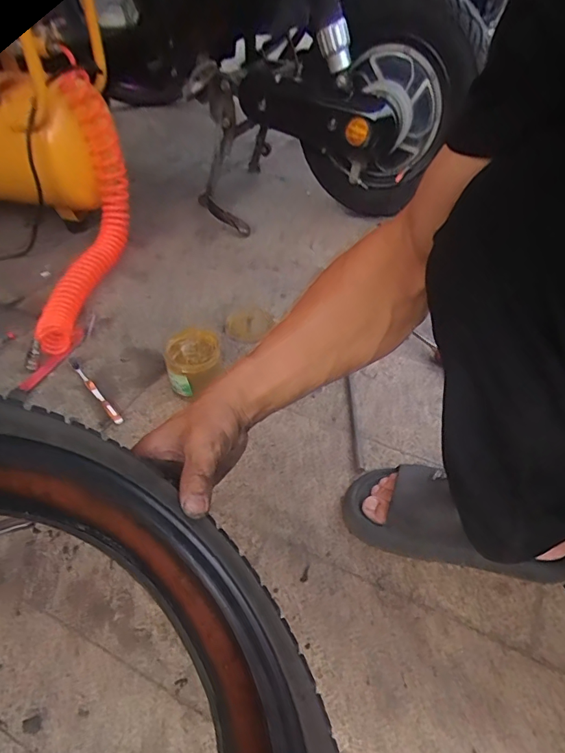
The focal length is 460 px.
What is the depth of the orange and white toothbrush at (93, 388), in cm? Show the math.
Edge pixels: (69, 361), (121, 424)
Actual span across the view ≈ 12.7 cm
Span in the image = sqrt((121 - 69)^2 + (424 - 361)^2) = 82 px
Depth = focal length * actual span / span in the image = 460 * 12.7 / 82 = 71.2 cm
